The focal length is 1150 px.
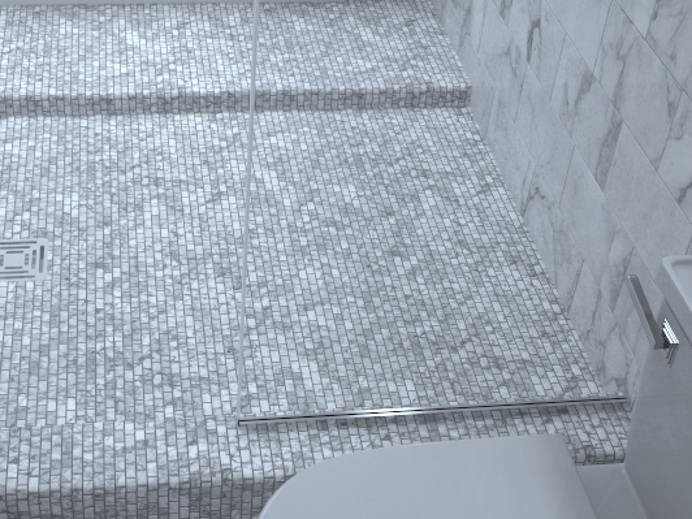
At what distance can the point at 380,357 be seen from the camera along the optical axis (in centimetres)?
383

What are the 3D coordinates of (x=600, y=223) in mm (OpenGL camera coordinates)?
(902, 131, -4159)

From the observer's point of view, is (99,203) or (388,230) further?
(388,230)

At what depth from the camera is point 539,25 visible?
4.26 meters

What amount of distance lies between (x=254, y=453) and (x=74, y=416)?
4.92ft

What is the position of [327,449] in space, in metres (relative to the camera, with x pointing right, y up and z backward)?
(-0.03, -0.33, -1.99)

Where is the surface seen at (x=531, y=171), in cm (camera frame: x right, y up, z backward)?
(68, 33, -430)

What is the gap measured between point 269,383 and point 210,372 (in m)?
0.20

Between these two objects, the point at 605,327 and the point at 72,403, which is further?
the point at 605,327

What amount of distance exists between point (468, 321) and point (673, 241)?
0.76m

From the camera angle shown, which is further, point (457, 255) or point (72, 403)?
point (457, 255)

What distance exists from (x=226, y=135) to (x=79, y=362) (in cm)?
105

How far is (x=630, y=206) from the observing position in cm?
411

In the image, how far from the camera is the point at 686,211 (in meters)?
4.06

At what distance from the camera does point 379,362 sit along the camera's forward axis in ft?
12.5

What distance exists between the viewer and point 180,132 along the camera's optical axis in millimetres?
3954

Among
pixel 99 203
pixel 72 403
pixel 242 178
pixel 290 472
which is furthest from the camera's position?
pixel 242 178

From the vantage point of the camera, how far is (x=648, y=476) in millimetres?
1551

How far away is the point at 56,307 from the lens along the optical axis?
3.40m

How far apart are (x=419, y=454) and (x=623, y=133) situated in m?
2.78

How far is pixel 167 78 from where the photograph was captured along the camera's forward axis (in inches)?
159

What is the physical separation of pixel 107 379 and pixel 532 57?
199cm

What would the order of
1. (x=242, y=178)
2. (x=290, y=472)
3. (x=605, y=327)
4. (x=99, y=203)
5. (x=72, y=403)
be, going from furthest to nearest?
(x=605, y=327) → (x=242, y=178) → (x=99, y=203) → (x=72, y=403) → (x=290, y=472)
